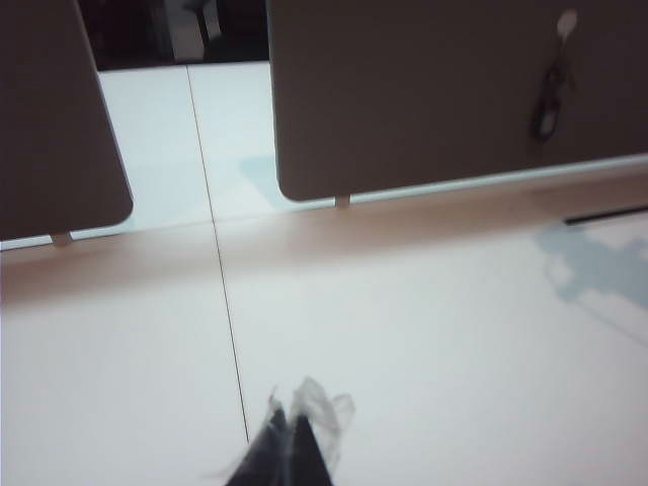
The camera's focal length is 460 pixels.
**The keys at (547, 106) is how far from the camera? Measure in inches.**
27.8 in

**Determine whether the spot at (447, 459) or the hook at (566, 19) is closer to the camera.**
The spot at (447, 459)

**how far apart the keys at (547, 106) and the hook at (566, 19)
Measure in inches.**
4.8 in

